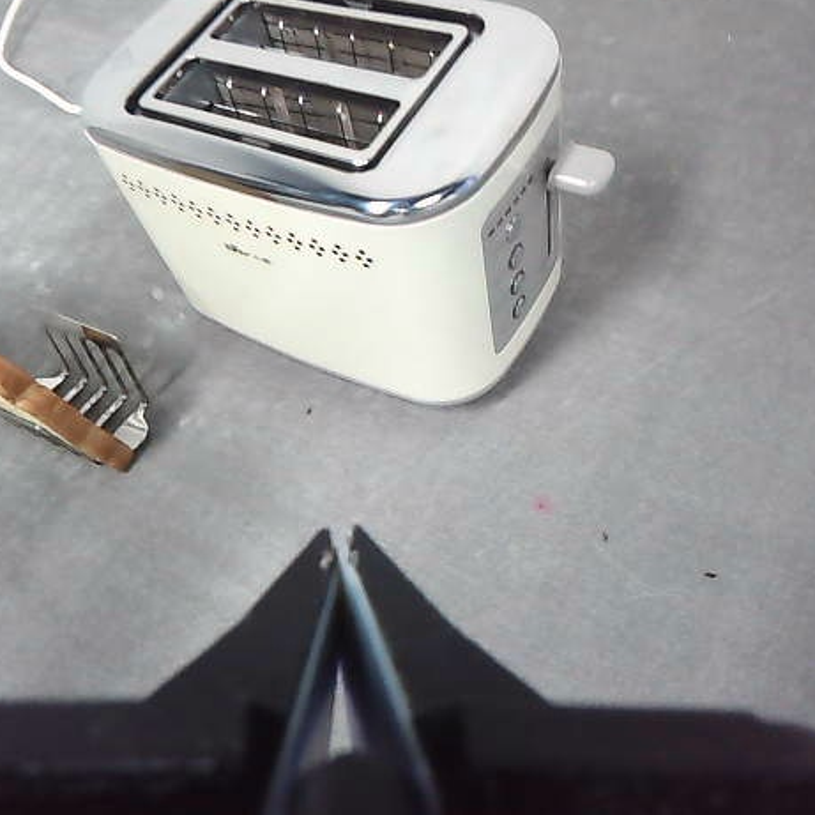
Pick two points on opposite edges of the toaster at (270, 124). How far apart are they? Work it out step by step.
True size ≈ 27.9 cm
Opposite edges: (110, 55), (561, 249)
Size in the image = √((561 − 110)² + (249 − 55)²) = 491 px
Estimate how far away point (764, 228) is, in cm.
50.8
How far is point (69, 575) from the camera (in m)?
0.485
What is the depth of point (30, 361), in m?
0.589
